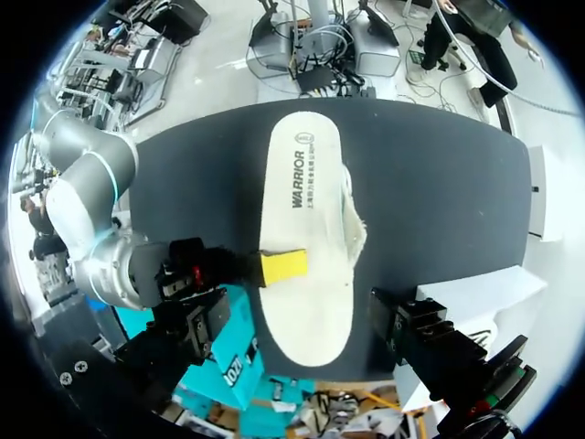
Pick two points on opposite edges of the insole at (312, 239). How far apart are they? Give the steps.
Actual size ≈ 7.1 cm
Edges: (260, 239), (345, 239)
Size in the image = 345 − 260 = 85 px
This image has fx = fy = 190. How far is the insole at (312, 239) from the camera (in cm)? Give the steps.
Depth = focal length × actual size / size in the image = 190 × 7.1 / 85 = 15.9 cm
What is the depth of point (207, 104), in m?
1.062
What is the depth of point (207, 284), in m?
0.151
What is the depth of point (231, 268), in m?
0.157
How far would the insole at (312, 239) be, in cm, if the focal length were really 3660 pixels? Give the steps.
Depth = focal length × actual size / size in the image = 3660 × 7.1 / 85 = 305.7 cm
